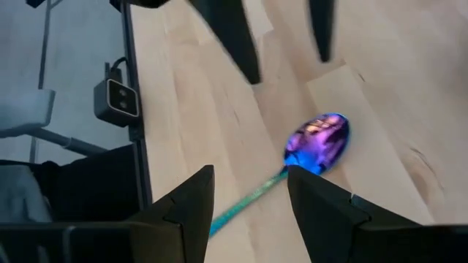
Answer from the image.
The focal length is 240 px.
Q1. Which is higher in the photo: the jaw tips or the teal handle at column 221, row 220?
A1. The jaw tips.

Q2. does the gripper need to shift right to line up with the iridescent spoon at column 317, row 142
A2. Yes.

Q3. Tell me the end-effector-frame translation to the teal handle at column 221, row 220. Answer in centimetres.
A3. left 2.0, down 10.2, forward 8.6

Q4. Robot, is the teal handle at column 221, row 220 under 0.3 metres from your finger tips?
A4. Yes.

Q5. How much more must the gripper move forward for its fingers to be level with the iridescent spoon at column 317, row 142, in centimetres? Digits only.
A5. 7.7

